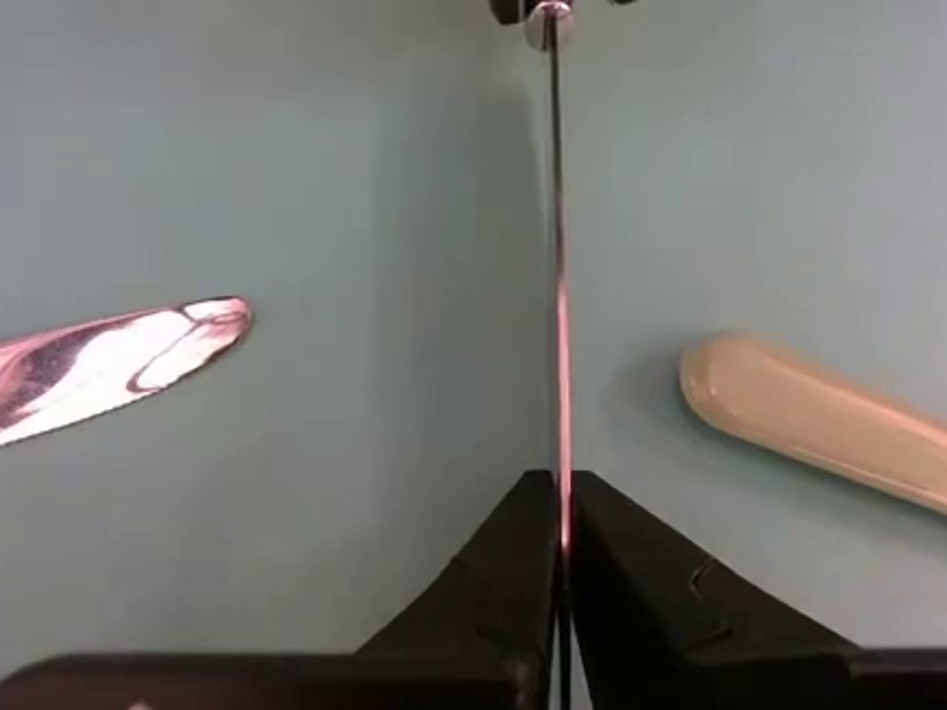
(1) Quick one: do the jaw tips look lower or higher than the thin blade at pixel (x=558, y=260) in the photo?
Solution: Lower
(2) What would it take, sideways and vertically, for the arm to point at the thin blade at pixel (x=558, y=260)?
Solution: Left: 0.1 centimeters, then up: 3.3 centimeters
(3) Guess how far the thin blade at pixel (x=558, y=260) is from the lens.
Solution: 12.4 centimeters
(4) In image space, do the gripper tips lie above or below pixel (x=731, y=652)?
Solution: Above
